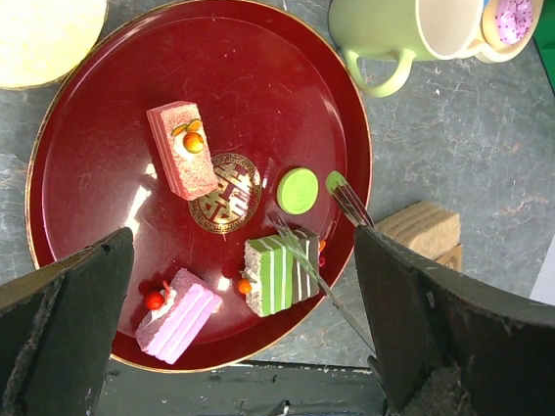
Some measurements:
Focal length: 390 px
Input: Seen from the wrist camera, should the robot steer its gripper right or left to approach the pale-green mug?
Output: Right
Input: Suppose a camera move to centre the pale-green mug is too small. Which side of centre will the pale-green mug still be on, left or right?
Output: Right
